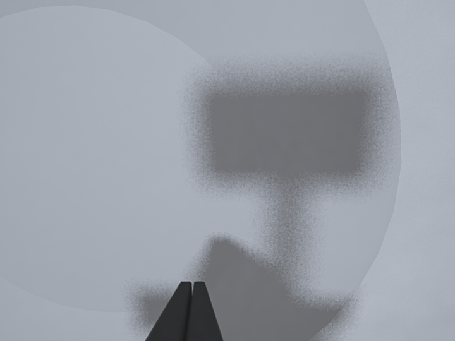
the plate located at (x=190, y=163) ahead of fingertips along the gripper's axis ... 2 in
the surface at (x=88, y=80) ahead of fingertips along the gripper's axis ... 2 in
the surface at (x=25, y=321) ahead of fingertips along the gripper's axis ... 2 in
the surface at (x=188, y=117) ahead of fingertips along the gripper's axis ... 2 in
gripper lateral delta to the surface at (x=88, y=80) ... left: 2 in
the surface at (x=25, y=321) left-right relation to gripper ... left
